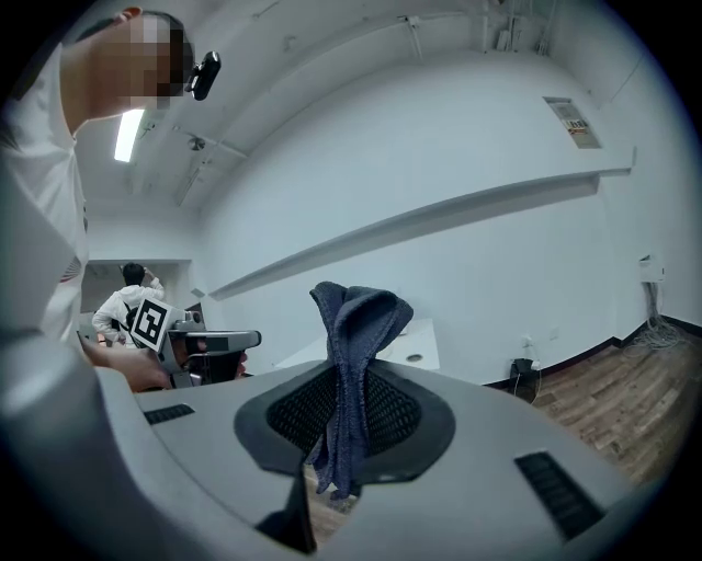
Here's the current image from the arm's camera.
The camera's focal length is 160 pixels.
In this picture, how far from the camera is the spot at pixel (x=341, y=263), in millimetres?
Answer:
1443 mm.
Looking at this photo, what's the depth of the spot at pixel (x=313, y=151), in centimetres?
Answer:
133.0 cm.
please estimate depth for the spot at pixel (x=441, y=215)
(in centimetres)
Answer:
108.6 cm.
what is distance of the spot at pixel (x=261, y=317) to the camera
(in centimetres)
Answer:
195.4 cm.
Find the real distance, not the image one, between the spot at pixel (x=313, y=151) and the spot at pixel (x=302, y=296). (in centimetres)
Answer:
142.9 cm.
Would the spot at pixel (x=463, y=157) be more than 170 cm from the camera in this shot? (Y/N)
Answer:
N.
